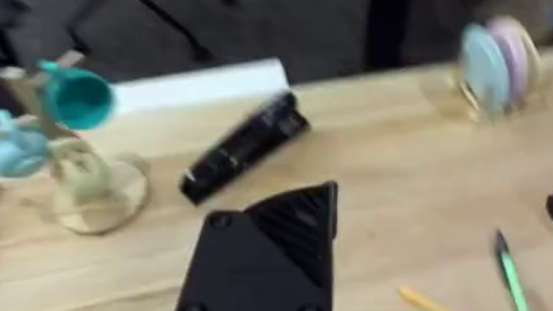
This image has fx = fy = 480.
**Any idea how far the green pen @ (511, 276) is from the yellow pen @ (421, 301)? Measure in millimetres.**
102 millimetres.

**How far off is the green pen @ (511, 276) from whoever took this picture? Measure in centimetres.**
50.8 centimetres.

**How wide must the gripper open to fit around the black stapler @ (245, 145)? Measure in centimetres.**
5.1 centimetres.

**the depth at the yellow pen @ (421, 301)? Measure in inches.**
19.5 inches.

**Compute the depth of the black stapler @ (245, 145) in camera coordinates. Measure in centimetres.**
58.8 centimetres.

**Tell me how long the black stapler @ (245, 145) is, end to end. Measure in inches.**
7.0 inches.

